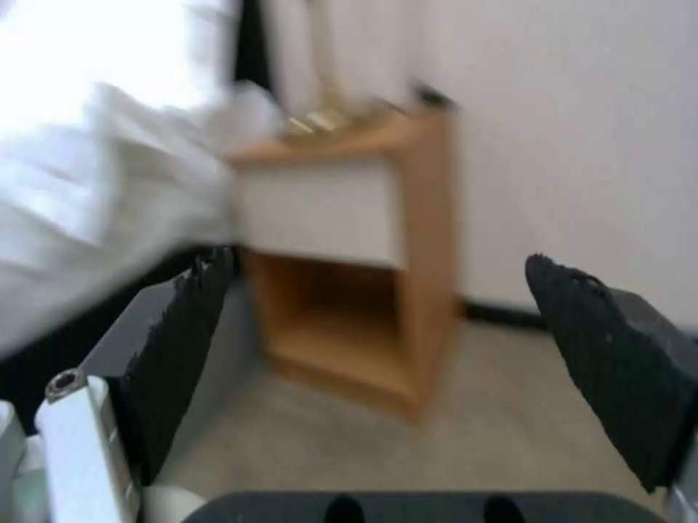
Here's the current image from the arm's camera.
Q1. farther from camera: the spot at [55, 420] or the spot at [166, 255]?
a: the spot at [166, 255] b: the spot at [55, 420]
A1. a

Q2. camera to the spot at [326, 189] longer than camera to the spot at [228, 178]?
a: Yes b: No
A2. b

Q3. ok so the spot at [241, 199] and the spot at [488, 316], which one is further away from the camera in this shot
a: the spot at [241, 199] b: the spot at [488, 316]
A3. b

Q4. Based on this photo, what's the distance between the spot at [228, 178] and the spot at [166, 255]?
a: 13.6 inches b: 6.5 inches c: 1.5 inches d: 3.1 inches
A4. b

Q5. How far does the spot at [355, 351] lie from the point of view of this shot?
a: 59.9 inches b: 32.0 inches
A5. b

